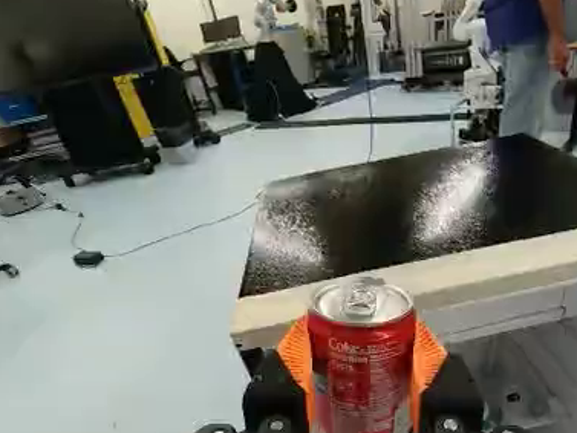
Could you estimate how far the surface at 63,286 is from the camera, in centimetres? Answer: about 236.7 centimetres
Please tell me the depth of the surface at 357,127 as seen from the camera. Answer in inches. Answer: about 177.3 inches
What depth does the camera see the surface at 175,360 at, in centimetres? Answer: about 150.8 centimetres
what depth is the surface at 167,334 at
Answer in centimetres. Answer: about 168.7 centimetres
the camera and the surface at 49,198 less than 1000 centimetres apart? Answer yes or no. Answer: yes
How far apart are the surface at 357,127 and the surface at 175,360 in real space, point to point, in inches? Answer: about 143.1 inches
